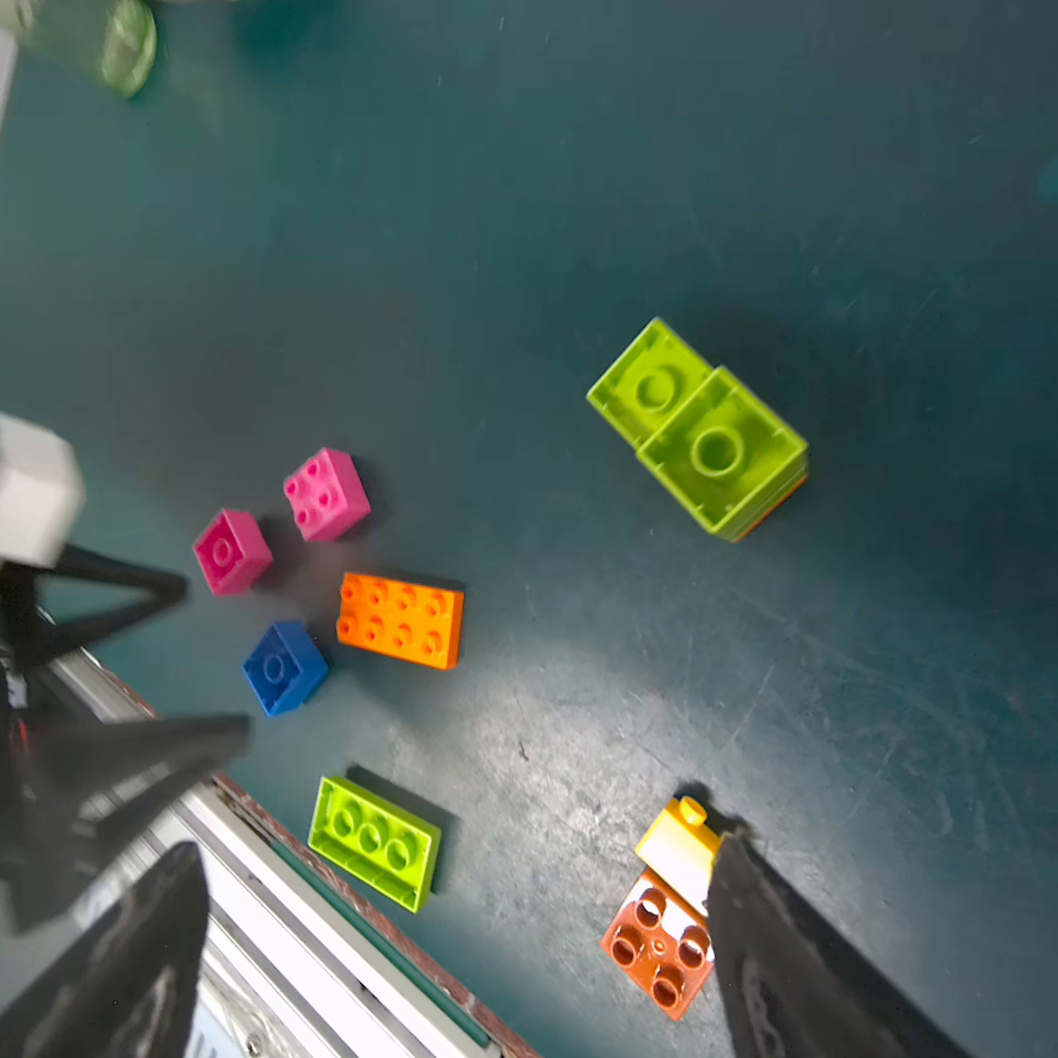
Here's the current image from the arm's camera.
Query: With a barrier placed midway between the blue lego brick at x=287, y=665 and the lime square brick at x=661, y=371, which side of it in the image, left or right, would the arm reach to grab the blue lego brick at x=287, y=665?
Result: left
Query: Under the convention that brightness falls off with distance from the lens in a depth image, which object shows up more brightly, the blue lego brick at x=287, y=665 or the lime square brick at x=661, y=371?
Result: the lime square brick
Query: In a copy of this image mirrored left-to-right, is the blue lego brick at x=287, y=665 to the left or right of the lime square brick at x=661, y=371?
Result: right
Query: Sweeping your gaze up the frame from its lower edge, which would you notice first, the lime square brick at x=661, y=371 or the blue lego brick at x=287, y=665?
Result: the blue lego brick
